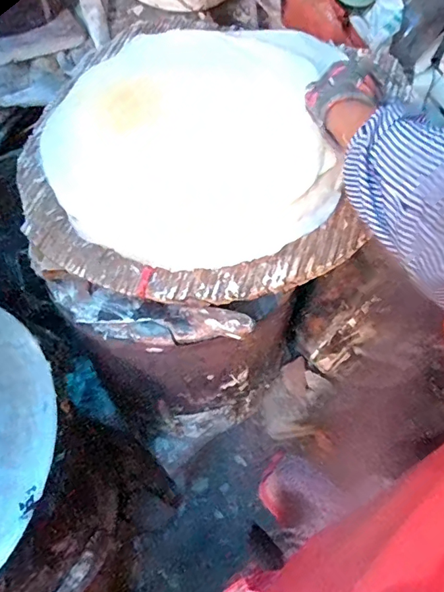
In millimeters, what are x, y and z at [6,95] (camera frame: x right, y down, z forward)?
(-349, -324, 744)

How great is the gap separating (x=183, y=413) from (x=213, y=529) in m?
0.63

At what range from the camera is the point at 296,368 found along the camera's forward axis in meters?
0.94

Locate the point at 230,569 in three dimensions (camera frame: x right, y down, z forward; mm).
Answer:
(23, 697, 1171)

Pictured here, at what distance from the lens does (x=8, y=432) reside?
456mm

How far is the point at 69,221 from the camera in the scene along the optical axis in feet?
1.88

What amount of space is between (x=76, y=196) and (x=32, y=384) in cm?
23.1

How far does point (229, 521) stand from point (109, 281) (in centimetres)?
91.3

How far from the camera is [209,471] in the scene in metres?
1.23

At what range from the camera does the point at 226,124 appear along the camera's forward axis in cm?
59.1

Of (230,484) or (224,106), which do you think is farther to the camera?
(230,484)

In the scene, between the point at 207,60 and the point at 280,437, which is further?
the point at 280,437

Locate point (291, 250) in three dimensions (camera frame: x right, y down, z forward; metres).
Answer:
(0.083, -0.054, 0.546)

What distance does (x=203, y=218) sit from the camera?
0.57 m

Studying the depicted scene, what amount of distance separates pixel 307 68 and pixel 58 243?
15.20 inches

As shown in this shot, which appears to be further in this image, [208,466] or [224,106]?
[208,466]

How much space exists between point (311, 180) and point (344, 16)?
55.3 cm

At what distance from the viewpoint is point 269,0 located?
0.91 metres

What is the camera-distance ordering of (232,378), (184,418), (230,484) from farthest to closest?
(230,484)
(184,418)
(232,378)

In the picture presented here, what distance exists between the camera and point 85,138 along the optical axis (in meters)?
0.58

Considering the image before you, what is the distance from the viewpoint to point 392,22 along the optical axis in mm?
862

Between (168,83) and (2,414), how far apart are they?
1.477 ft

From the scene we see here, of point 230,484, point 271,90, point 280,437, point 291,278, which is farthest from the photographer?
point 230,484
